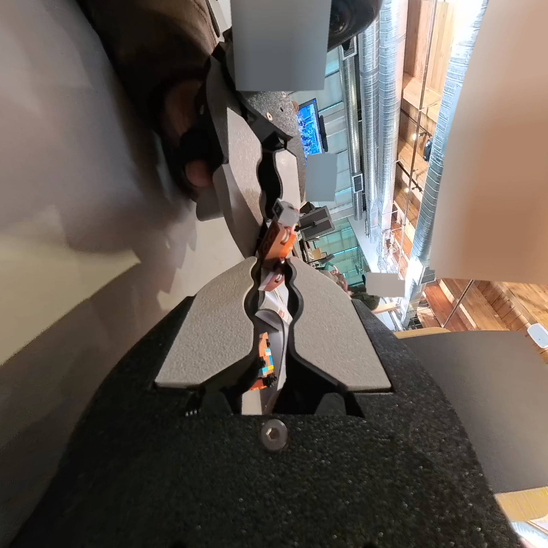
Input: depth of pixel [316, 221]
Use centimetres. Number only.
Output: 216.1
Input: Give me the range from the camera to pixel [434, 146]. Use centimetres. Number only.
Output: 272.3
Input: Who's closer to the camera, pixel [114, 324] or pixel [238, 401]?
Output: pixel [114, 324]
